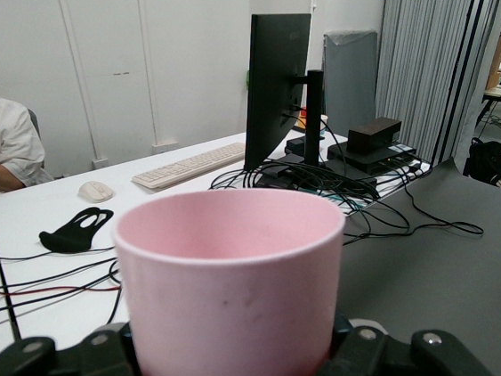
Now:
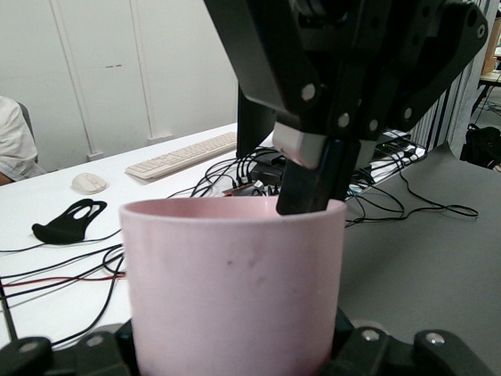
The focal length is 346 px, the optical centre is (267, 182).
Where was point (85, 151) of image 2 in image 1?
[91, 156]
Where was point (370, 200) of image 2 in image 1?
[375, 215]
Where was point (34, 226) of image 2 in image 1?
[41, 234]
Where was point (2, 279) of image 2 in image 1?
[9, 287]
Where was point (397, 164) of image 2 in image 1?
[402, 179]
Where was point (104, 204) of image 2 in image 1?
[111, 213]
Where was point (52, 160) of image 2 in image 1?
[58, 165]
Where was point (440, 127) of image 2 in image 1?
[445, 143]
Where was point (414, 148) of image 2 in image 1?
[419, 163]
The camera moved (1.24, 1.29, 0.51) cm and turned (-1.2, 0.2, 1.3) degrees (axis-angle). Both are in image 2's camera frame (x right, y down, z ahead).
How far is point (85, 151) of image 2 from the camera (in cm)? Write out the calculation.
Same point in image 1: (91, 156)
Lens distortion: small
With the camera's turn undone = (91, 156) rotated by (1.2, -0.2, -1.3) degrees = (89, 153)
Disparity in x = 89 − 85 = 4 px, too small to triangulate
Estimated depth ≈ 208.2 cm
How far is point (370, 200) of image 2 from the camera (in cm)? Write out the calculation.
Same point in image 1: (375, 215)
Lens distortion: small
With the camera's turn undone = (375, 215) rotated by (1.2, -0.2, -1.3) degrees = (374, 205)
Disparity in y = 205 − 200 = 5 px, too small to triangulate
Estimated depth ≈ 87.3 cm
